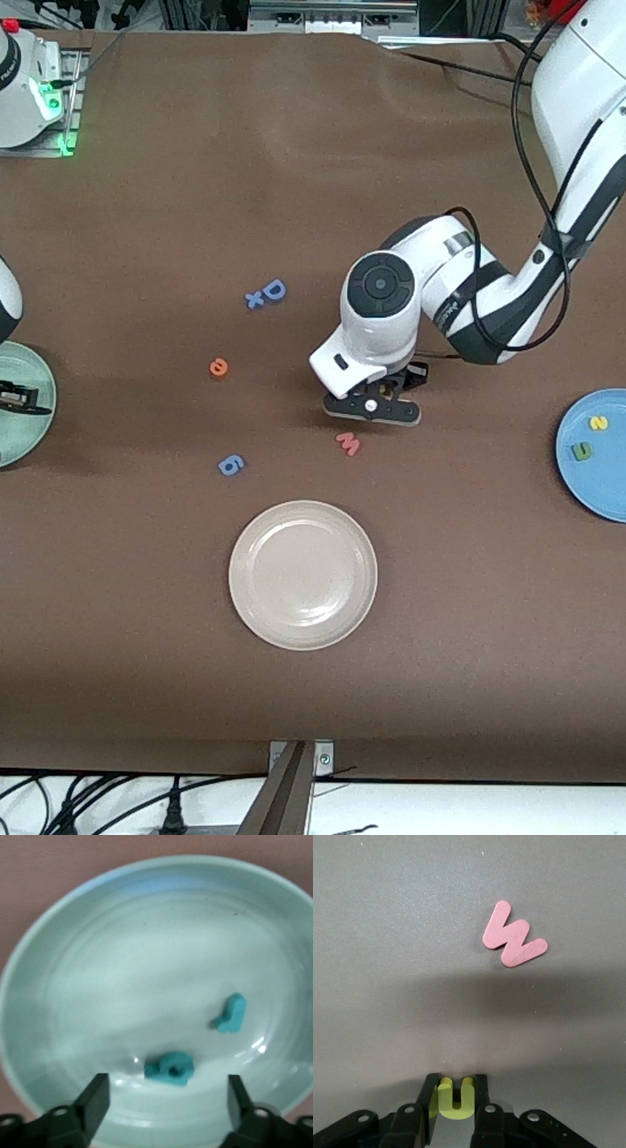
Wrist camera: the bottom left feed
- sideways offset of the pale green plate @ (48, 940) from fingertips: 0.052 m to the left
